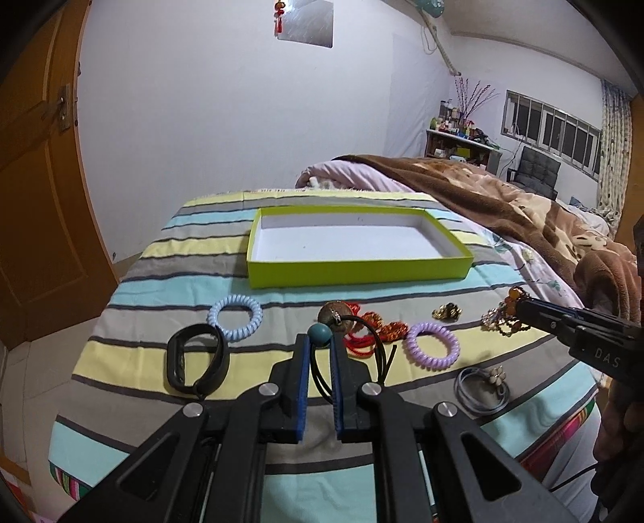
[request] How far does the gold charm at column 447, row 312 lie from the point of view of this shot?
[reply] Around 23 centimeters.
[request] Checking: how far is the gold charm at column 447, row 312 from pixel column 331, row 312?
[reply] Somewhere around 15 centimeters.
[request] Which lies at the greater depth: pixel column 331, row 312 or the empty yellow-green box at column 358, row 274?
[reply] I think the empty yellow-green box at column 358, row 274.
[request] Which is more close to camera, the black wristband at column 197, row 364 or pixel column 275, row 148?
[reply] The black wristband at column 197, row 364, by the look of it.
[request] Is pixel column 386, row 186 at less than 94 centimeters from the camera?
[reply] yes
